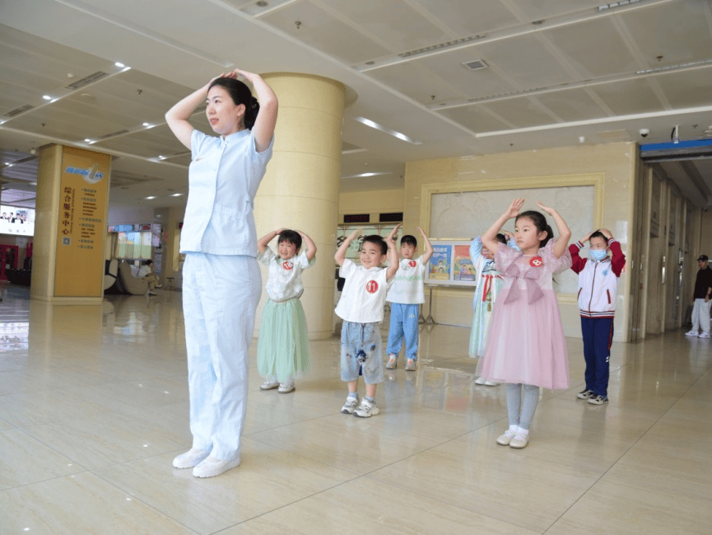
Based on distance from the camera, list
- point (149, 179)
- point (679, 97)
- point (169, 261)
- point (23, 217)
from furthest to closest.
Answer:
point (23, 217), point (169, 261), point (149, 179), point (679, 97)

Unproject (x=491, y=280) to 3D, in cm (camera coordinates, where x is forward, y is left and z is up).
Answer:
(543, -137, -13)

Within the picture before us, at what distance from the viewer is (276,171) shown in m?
7.56

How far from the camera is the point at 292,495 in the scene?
2232 millimetres

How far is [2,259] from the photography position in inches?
973

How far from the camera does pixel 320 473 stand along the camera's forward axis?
250 centimetres

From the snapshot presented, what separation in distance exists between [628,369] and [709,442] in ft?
11.1

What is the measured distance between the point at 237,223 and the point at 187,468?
1124 millimetres

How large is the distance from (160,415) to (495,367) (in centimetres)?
206

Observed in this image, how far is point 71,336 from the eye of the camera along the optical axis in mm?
6798

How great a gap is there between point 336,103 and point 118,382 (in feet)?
17.3

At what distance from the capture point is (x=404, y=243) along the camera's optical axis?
227 inches

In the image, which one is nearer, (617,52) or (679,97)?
(617,52)

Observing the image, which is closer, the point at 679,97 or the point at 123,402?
the point at 123,402

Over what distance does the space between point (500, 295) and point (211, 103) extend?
197 cm

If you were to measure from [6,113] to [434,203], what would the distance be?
30.2 ft

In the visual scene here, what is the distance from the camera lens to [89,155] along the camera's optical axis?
13.7 m

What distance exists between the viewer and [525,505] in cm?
223

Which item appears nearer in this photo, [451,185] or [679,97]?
[679,97]

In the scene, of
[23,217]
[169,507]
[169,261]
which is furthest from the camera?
[23,217]

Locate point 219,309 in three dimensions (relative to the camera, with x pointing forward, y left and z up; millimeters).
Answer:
(2377, 591, -182)

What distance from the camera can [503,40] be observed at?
21.6ft

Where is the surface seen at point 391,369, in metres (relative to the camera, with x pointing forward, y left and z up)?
(5.60, -0.37, -1.05)
